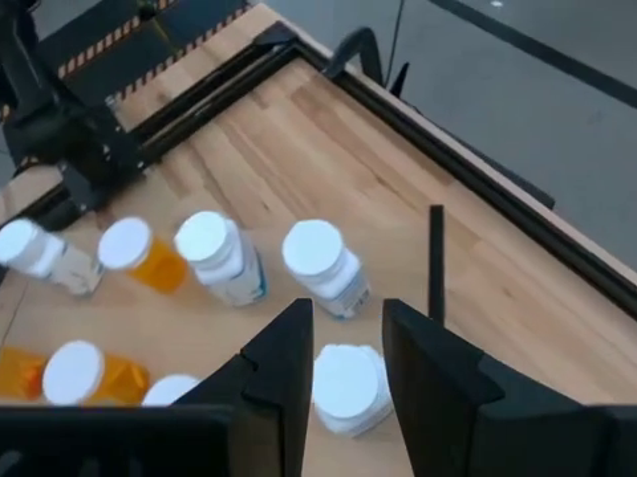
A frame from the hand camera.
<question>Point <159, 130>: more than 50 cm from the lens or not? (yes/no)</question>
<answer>Yes</answer>
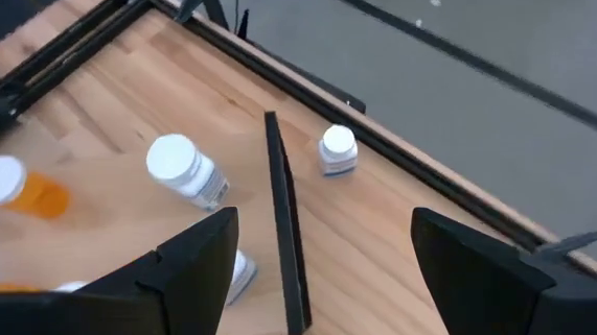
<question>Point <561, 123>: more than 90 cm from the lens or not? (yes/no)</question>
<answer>Yes</answer>
